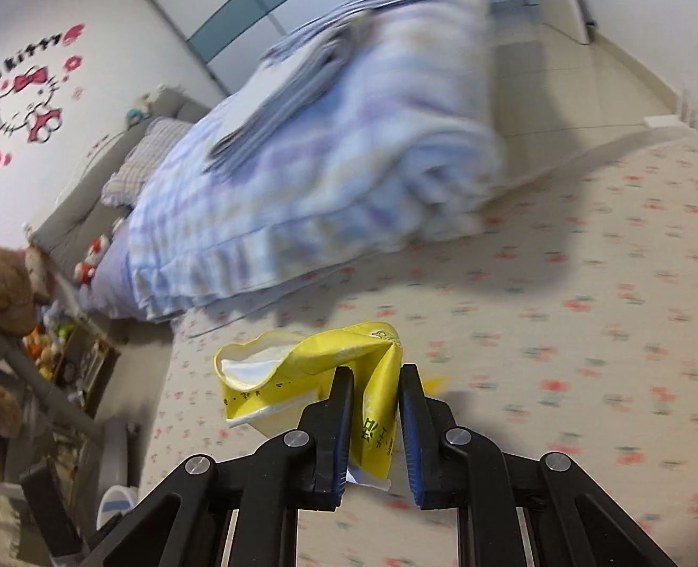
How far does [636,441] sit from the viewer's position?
115 mm

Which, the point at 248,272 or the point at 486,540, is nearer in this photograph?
the point at 486,540

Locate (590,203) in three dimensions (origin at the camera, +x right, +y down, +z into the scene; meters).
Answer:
(0.207, -0.073, 0.220)

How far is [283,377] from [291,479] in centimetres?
5.2

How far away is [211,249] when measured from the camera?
33.8cm

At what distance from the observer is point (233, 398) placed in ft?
0.415

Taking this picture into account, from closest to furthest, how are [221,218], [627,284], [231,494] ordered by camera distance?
[231,494] → [627,284] → [221,218]

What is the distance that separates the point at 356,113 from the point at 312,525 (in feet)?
0.963

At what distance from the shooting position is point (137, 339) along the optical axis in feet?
4.649

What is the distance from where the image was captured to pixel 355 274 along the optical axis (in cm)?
32.3

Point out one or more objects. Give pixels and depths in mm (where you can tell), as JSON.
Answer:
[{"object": "cherry-print bed sheet", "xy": [640, 371], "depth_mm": 135}, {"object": "bin", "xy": [115, 501]}]

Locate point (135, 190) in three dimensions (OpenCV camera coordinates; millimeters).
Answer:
(-1128, -489, 1395)

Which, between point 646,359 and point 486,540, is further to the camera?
point 646,359

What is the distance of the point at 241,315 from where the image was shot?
0.388m

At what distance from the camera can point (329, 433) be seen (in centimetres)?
8.0

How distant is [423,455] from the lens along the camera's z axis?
69mm

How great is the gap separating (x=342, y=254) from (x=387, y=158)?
0.119 meters

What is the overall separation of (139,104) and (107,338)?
5.019 feet
